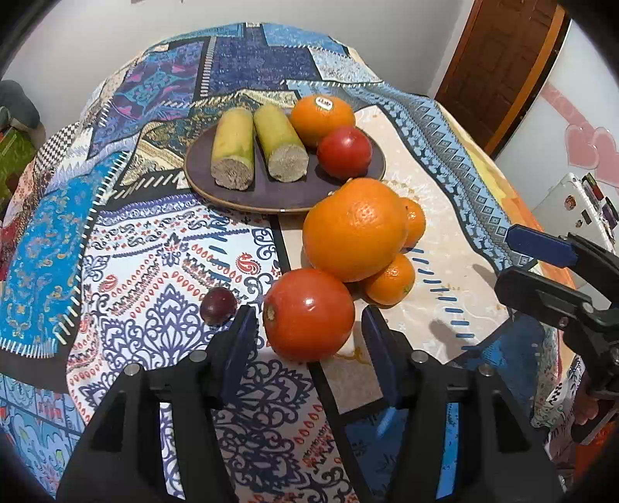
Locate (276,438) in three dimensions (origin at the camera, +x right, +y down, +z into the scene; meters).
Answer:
(-0.016, 0.091, 0.087)

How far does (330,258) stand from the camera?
0.372 feet

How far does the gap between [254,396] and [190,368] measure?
48 millimetres

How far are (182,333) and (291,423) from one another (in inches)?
3.00

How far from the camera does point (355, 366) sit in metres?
0.12

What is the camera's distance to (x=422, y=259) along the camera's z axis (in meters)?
0.17

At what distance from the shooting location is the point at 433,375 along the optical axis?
0.203 feet

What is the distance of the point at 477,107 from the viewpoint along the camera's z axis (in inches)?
50.19

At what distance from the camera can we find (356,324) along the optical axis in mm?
135

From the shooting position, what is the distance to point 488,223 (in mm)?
194

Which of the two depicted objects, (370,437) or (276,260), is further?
(276,260)

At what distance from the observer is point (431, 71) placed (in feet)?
4.73

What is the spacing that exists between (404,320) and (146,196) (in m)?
0.23

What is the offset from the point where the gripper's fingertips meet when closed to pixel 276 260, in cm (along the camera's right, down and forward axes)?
(-2.2, -2.8, 2.2)

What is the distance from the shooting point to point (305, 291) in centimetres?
10.2

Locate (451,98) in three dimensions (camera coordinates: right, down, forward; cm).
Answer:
(121.0, -129.7, 147.0)

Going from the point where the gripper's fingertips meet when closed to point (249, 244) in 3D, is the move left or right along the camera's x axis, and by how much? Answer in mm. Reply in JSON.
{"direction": "left", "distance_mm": 41}

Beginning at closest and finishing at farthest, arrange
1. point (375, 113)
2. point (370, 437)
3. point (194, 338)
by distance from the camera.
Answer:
point (370, 437) < point (194, 338) < point (375, 113)

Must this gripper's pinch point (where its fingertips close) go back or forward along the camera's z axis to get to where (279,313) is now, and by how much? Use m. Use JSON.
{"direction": "back", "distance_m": 0.030}

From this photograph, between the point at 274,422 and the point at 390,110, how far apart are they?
1.080 ft

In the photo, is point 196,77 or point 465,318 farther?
point 196,77

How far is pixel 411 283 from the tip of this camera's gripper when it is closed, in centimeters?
6.4

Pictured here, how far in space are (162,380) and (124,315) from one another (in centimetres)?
8.5

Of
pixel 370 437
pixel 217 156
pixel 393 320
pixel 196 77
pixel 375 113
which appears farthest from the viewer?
pixel 196 77

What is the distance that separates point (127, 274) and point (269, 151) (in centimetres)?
14.6

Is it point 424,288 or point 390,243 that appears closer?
point 390,243

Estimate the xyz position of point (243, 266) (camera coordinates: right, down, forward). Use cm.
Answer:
(-4.2, 1.1, 14.7)
